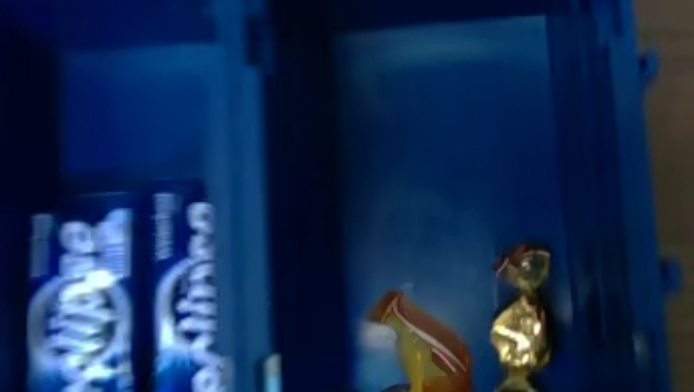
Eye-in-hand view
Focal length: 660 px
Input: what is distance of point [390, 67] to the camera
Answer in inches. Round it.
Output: 10
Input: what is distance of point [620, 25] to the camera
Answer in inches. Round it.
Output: 6
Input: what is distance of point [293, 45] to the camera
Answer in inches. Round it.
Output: 8
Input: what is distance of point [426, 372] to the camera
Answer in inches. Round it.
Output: 3
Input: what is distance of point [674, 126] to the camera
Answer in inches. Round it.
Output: 9
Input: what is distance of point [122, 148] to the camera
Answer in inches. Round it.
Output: 10
